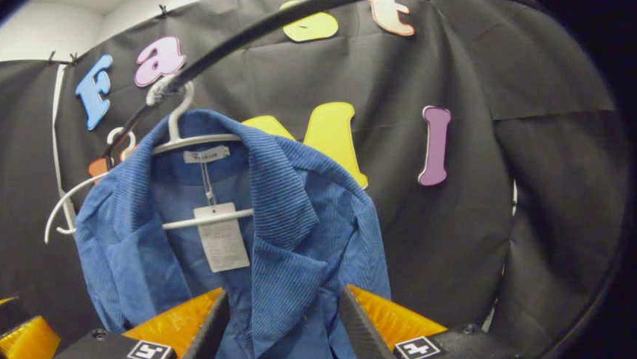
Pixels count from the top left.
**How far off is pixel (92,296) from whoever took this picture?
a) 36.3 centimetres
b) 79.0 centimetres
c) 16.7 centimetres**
c

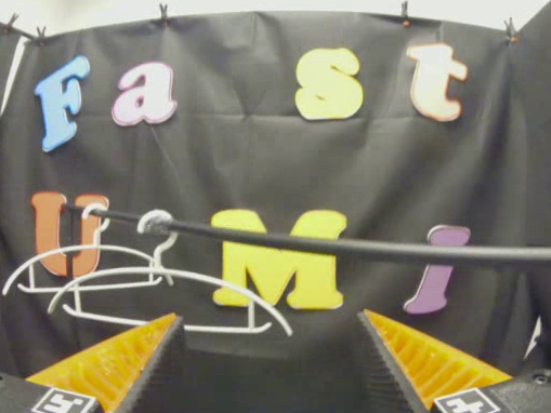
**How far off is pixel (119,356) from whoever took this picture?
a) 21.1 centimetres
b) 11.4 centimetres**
b

